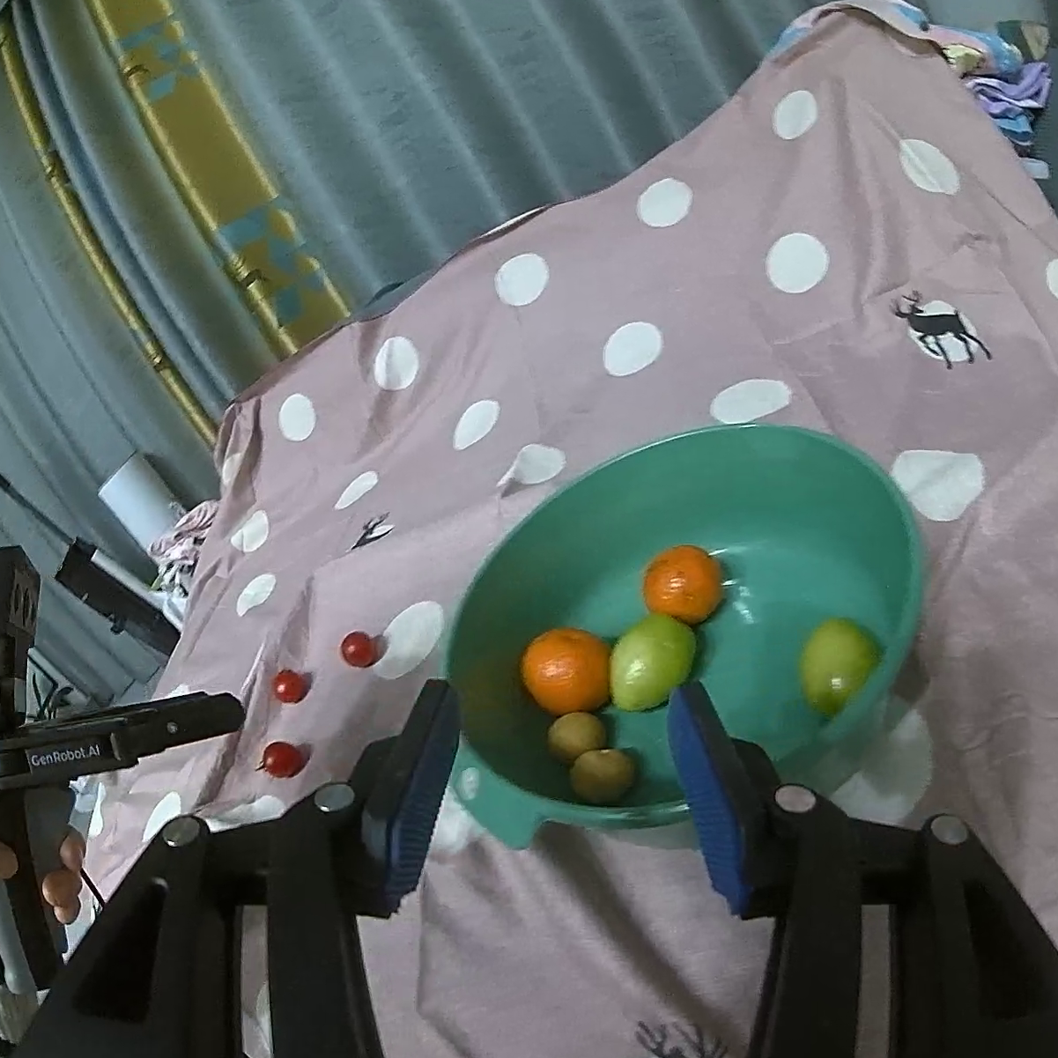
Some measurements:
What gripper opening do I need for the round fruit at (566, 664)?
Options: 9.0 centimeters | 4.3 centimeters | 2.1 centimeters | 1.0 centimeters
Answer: 4.3 centimeters
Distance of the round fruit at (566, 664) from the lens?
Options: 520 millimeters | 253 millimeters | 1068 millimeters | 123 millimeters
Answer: 253 millimeters
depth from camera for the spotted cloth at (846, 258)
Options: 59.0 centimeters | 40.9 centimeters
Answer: 40.9 centimeters
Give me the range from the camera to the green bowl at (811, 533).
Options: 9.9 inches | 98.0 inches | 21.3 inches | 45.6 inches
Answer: 9.9 inches
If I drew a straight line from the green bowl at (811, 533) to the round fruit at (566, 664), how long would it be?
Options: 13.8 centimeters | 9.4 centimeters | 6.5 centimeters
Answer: 13.8 centimeters
